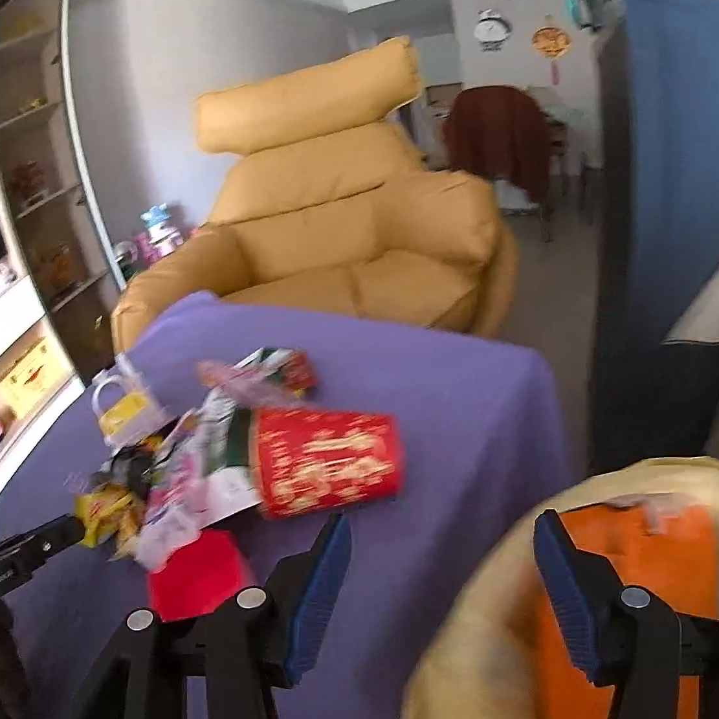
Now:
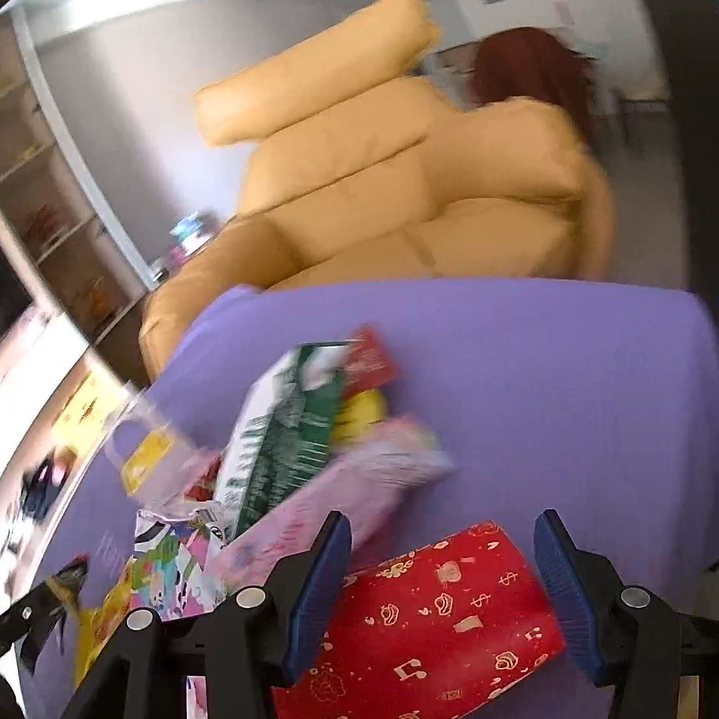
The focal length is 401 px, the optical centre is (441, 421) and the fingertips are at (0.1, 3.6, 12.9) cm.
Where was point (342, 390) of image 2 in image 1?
[282, 387]
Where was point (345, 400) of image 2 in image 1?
[283, 394]
